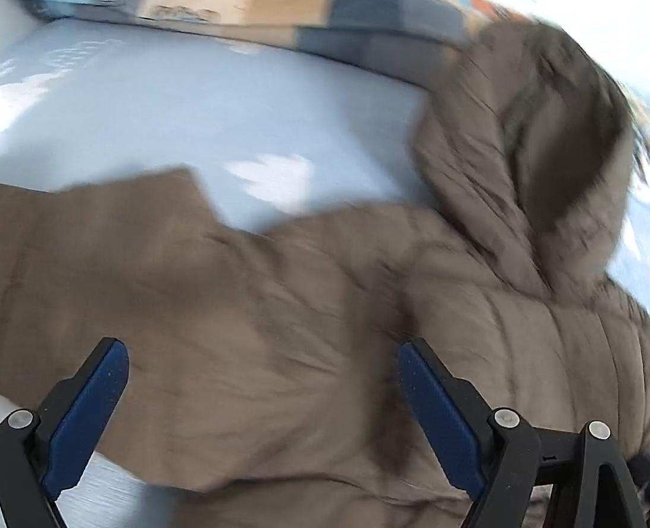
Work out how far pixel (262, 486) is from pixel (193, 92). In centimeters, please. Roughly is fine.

43 centimeters.

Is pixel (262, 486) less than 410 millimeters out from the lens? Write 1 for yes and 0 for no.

1

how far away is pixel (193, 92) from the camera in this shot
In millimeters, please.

400 millimeters.

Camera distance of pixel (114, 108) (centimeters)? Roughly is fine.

36 centimeters.

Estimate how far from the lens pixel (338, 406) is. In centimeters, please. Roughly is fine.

20 centimeters.

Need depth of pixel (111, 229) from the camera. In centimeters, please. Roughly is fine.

20 centimeters.

